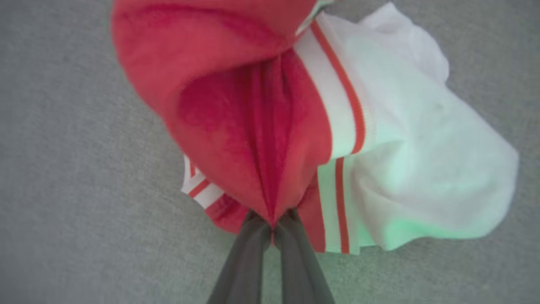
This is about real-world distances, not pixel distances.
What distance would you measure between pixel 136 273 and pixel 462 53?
22.9cm

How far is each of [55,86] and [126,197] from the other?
0.254 feet

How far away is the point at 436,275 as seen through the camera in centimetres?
11.4

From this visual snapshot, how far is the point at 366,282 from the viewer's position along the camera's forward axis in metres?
0.12

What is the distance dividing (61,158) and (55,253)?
0.06 metres

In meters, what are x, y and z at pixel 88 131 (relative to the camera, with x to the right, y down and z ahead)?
(-0.102, -0.012, 0.115)

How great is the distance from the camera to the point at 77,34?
11.4cm

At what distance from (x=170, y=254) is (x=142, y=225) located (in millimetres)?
23

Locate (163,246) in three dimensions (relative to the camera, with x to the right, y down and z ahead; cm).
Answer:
(-5.9, 5.3, 11.5)

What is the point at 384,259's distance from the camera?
0.11m

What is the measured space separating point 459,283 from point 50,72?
0.27 meters

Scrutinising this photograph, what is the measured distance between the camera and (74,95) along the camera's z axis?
0.11m

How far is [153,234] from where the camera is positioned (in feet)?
0.38

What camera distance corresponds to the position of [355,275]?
4.51 inches

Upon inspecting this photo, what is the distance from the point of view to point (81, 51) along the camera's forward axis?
11.4 centimetres

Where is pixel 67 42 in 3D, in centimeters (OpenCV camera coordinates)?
(-11.7, -6.5, 11.4)

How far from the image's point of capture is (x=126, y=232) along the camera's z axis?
0.12 m

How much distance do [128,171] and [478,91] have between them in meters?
0.21
